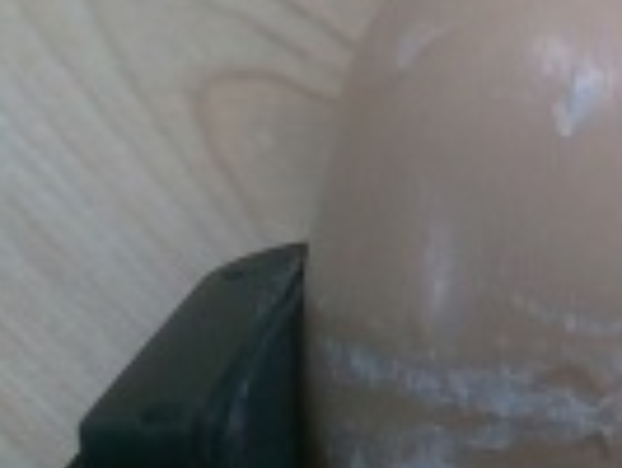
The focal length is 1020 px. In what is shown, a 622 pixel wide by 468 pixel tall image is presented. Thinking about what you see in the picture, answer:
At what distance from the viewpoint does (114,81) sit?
0.12 meters

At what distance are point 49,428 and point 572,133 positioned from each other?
7.9 cm

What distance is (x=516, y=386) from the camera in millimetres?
67

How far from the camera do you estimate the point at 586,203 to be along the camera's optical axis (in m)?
0.07

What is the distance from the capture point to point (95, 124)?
4.64 inches

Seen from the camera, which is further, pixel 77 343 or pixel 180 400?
pixel 77 343

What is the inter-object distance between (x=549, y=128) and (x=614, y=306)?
13 mm

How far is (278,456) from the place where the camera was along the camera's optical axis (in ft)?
0.26

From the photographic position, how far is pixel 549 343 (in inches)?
2.60

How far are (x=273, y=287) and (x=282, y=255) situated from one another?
14mm

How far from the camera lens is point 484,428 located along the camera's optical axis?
0.224ft

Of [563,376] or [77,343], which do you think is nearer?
[563,376]

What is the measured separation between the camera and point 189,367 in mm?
76

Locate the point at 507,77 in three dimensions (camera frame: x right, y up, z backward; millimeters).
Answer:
(14, 11, -70)

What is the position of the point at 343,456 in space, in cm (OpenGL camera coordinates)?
(0.3, -1.6, -7.6)

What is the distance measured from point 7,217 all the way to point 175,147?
2.1cm

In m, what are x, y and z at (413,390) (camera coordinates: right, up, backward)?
(0.007, -0.011, -0.070)

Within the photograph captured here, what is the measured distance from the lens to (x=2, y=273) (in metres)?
0.12
